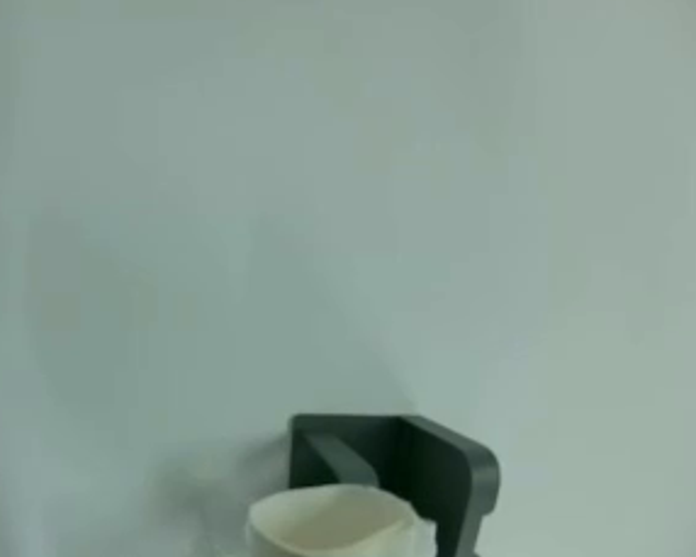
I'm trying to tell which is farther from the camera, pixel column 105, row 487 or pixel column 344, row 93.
Pixel column 344, row 93
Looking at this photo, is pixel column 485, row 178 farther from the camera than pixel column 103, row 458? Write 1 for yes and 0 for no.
1
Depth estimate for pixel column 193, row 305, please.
About 21.3cm
